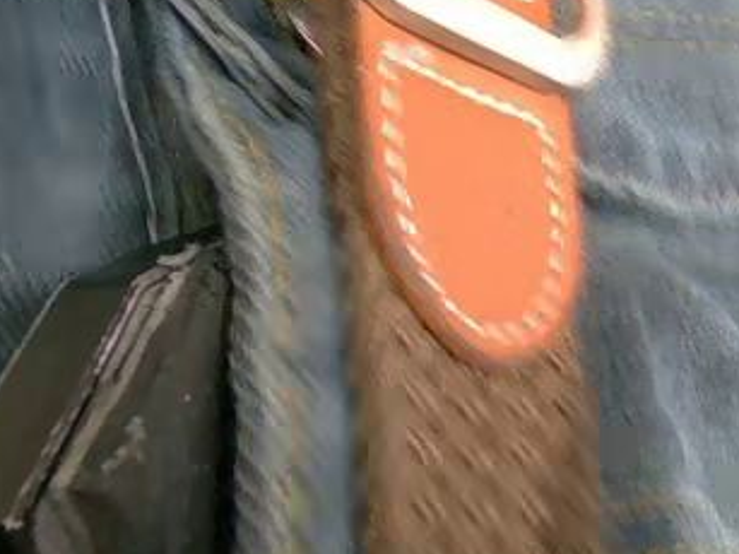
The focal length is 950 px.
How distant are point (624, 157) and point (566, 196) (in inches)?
1.73

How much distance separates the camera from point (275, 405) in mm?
82

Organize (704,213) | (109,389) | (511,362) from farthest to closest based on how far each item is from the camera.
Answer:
(704,213), (511,362), (109,389)

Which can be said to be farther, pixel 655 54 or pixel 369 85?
pixel 655 54

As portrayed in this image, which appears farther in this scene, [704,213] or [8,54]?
[704,213]

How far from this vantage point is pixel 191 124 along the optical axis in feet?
0.319

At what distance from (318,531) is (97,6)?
0.199ft

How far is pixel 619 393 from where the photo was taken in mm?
120

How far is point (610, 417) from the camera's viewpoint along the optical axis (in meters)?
0.117

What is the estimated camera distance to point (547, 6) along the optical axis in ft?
0.343

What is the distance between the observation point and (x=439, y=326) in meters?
0.087

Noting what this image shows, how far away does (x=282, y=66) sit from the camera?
102 millimetres

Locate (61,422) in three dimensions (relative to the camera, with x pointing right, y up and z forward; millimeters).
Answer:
(-20, -9, 66)

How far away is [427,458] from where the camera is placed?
0.083 m

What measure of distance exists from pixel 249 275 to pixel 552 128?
3.8 centimetres

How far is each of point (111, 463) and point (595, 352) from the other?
73 mm

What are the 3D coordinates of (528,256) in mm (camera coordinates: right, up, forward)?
(16, 2, 94)

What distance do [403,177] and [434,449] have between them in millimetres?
25

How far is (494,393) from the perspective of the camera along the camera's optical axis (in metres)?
0.089

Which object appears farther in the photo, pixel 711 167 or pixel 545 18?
pixel 711 167

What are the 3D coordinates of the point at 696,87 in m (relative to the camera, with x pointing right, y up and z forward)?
(0.056, 0.032, 0.156)

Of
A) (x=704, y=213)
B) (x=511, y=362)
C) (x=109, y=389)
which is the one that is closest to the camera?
(x=109, y=389)
